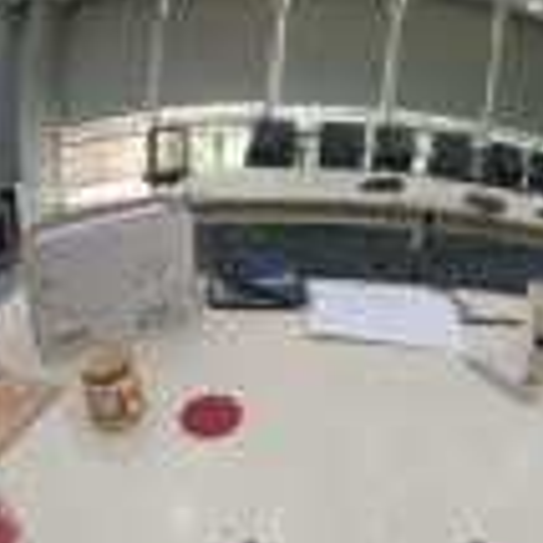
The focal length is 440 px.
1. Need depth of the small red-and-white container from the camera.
Around 55 centimeters
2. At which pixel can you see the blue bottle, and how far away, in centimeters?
No blue bottle in view
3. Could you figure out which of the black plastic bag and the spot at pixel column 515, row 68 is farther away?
No black plastic bag in this image
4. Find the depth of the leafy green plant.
Not visible
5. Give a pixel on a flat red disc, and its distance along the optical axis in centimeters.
column 210, row 418, 58 centimeters
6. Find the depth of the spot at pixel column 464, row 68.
Around 487 centimeters
